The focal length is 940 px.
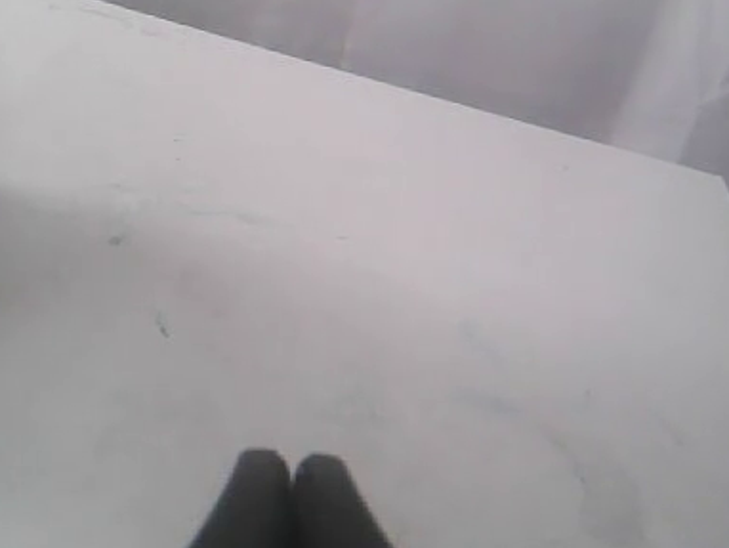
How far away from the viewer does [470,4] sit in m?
0.78

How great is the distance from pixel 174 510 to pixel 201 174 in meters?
0.25

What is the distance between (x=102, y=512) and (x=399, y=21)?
56.2 centimetres

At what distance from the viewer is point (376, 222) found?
1.782ft

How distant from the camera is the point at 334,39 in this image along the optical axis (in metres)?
0.80

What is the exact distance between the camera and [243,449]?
14.35 inches

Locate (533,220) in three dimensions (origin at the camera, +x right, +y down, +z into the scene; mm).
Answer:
(105, -33, 597)

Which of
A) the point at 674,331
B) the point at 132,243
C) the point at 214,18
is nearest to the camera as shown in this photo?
the point at 132,243

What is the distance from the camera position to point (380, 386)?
0.42m

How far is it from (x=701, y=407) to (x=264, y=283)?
0.22 metres

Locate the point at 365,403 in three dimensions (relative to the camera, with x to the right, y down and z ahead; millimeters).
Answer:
(0, 56, 407)

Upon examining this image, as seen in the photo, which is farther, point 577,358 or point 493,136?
point 493,136

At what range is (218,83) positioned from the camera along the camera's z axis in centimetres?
65.3

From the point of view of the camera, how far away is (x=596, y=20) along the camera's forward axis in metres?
0.78

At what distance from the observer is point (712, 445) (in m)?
0.45

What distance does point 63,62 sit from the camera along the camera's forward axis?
0.62 m

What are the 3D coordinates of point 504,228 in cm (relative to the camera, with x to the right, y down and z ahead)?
(8.5, -2.8, 58.0)

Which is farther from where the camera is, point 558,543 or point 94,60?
point 94,60

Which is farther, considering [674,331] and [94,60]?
[94,60]

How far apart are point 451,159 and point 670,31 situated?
0.26 metres

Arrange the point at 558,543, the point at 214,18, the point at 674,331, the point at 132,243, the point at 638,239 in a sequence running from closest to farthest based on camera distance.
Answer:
the point at 558,543, the point at 132,243, the point at 674,331, the point at 638,239, the point at 214,18

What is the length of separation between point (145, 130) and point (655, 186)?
0.36 m
